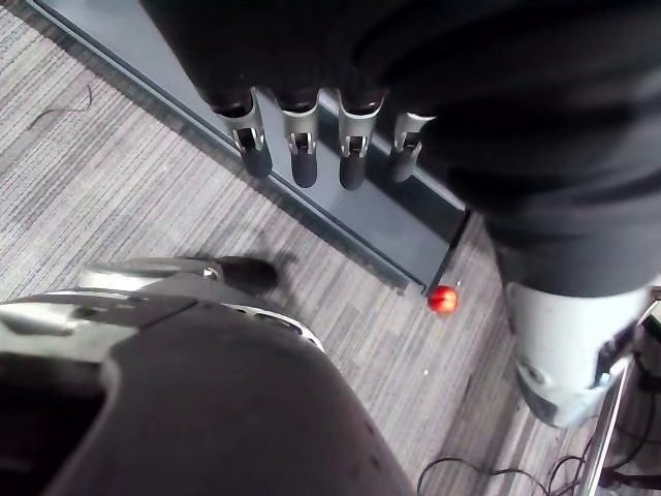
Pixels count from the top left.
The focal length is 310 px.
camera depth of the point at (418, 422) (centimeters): 65.7
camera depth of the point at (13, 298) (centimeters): 45.0
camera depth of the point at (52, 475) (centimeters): 6.8
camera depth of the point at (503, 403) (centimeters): 73.7
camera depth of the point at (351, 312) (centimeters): 63.0
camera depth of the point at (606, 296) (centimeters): 8.3
